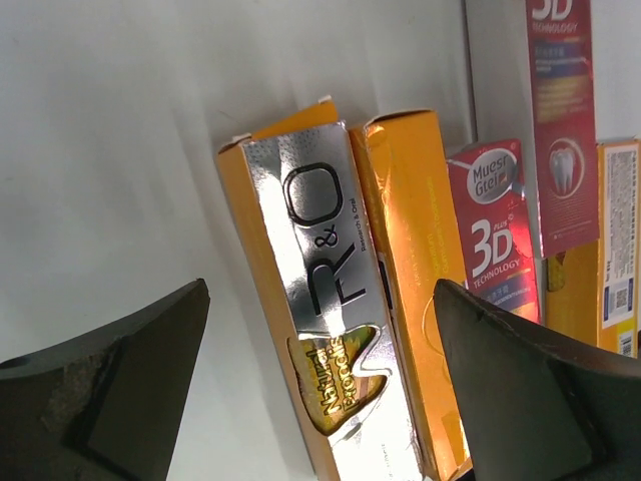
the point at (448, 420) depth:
20 centimeters
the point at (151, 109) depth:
17 centimeters
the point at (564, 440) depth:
7 centimeters
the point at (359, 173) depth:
17 centimeters
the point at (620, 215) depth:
26 centimeters
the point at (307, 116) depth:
16 centimeters
